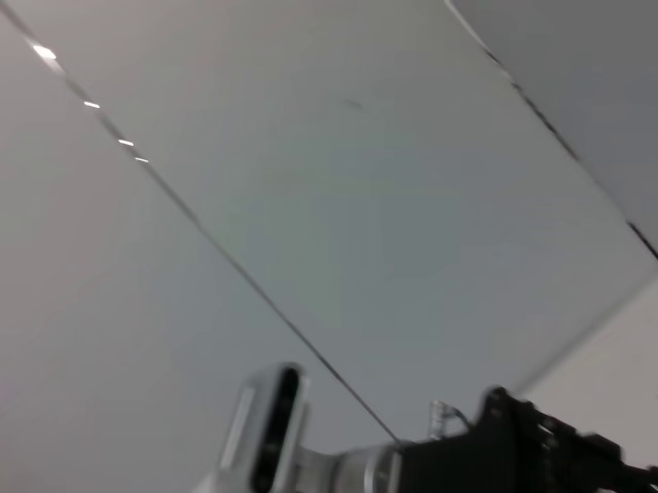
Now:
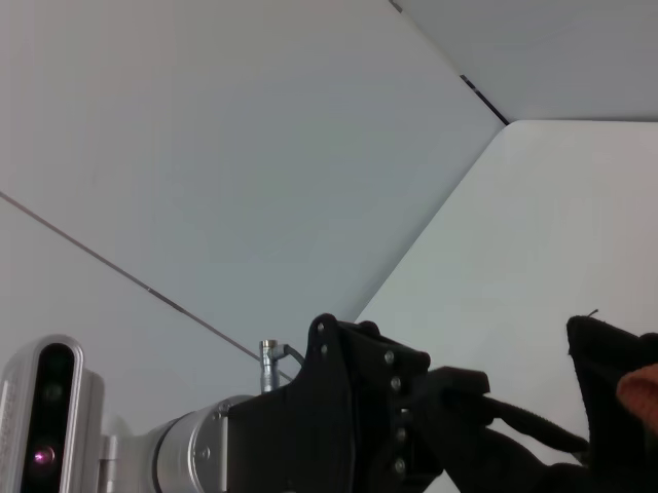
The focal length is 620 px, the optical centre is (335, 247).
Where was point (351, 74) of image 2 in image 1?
[519, 202]
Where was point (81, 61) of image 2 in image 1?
[306, 166]
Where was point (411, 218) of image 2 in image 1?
[560, 338]
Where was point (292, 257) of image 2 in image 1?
[441, 351]
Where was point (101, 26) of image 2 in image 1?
[325, 142]
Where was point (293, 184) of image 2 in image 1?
[453, 287]
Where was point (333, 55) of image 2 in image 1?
[505, 185]
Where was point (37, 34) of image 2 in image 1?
[279, 143]
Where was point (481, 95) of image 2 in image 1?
[642, 236]
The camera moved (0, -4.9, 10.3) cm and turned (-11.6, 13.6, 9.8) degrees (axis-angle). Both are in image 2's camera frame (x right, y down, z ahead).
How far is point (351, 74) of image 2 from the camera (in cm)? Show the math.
Match in image 1: (519, 202)
Lens distortion: small
With the camera's turn undone = (519, 202) rotated by (11.6, -13.6, -9.8) degrees = (350, 58)
Disparity in y = 58 - 74 = -16 px
Pixels from centre = 58 - 247 = -189 px
Depth = (focal length * move down - pixels from centre * move ahead) / disparity = (620 * (-4.9) - (-189) * 10.3) / (-16) = (-3038 - (-1946.7)) / (-16) = -1091.3 / (-16) = 68.2 cm
